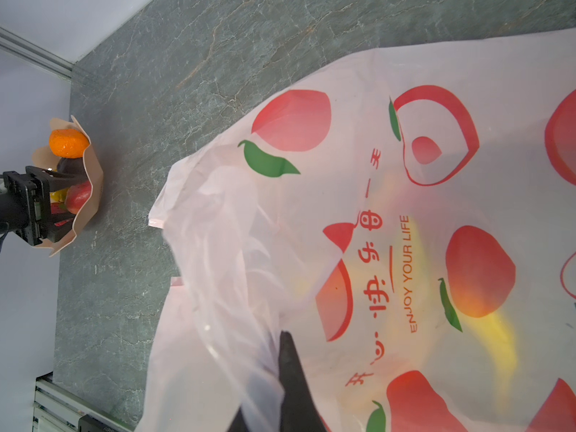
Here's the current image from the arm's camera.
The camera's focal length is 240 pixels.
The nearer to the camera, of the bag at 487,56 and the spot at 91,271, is the bag at 487,56.
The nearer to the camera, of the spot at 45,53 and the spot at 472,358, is the spot at 472,358.
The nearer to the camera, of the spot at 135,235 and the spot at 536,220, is the spot at 536,220.
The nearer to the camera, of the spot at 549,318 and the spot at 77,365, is the spot at 549,318.
